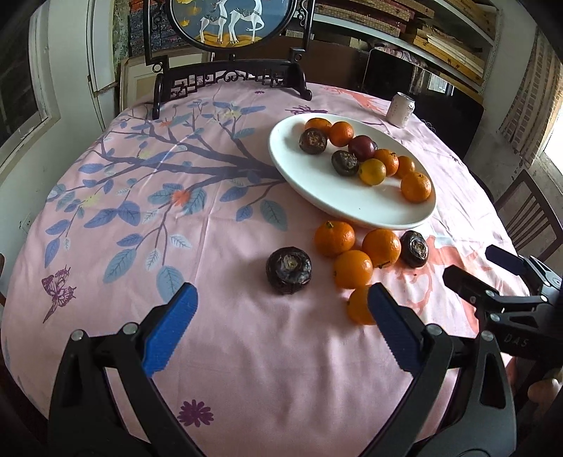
Find the depth of pixel (227, 312). Use inches. Tell me briefly. Answer: I'd estimate 6.3 in.
What's the spatial distance between pixel (218, 226) and pixel (166, 76) in inches? Tell me briefly. Answer: I get 16.1 in.
how about pixel (218, 226), is it farther than 10 in from the camera Answer: nope
Report the depth value at pixel (184, 241). Use inches. Tell me briefly. Answer: Close to 7.6 in.
Can you tell how far pixel (166, 76) is from the camera in inches? Tell me briefly. Answer: It's roughly 13.9 in from the lens.
Which sits closer to the camera, pixel (168, 98) or pixel (216, 302), in this frame? Tell me briefly. Answer: Pixel (216, 302) is closest.
How far is pixel (400, 277) from me, looking through this camera in inches? Tell me briefly. Answer: Pixel (400, 277) sits about 7.9 in away.
